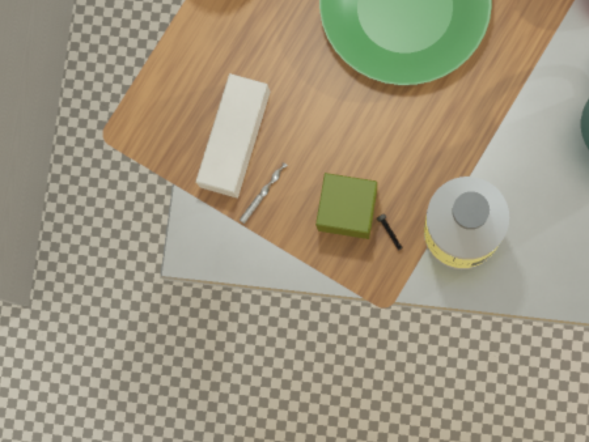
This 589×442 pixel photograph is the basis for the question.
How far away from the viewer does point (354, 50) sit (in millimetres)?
1294

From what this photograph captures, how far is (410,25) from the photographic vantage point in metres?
1.30

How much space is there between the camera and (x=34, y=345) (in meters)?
2.08

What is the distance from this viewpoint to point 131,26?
2132mm

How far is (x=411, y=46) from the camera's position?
130.3 cm

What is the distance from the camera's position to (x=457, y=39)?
4.242 feet

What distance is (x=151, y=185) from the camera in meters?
2.10

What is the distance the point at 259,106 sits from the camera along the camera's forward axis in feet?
4.18

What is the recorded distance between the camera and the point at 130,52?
2.13 meters
